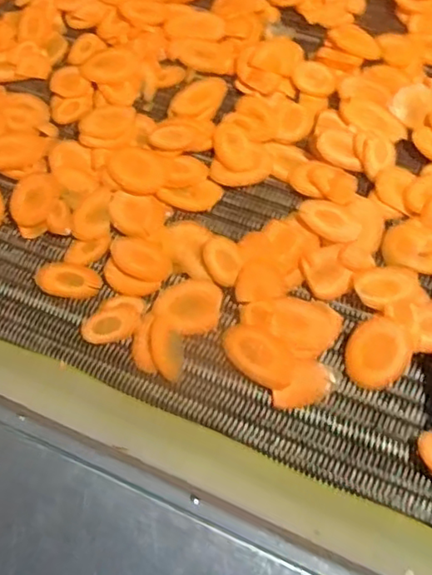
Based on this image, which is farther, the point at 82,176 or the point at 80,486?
the point at 82,176

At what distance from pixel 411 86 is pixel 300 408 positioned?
0.407 metres

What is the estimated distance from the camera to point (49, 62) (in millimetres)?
731

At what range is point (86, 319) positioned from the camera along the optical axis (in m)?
0.599

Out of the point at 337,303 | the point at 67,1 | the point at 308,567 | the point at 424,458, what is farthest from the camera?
the point at 67,1

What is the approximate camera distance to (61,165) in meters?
0.660

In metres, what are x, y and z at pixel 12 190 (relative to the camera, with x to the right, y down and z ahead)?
(-0.232, -0.111, 0.656)

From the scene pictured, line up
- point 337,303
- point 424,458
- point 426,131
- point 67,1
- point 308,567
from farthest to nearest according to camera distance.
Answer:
point 67,1 → point 426,131 → point 337,303 → point 424,458 → point 308,567

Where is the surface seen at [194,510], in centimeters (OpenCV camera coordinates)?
(-1.8, 17.4, 48.4)

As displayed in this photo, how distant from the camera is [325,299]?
0.604 meters

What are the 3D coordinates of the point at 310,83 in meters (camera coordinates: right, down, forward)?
(0.112, -0.247, 0.715)

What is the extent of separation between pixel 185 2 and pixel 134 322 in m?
0.456

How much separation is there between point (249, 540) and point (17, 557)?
0.586 ft

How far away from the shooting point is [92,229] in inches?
24.99

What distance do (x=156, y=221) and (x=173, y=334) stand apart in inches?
5.00

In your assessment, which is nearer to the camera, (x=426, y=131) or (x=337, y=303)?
(x=337, y=303)

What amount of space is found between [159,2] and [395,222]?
43.2cm

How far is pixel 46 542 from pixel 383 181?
0.479 meters

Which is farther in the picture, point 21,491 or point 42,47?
point 42,47

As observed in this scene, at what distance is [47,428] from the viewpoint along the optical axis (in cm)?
50.8

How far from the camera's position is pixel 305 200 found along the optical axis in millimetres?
646

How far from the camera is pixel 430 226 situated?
2.066 ft

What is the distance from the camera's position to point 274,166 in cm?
67.1
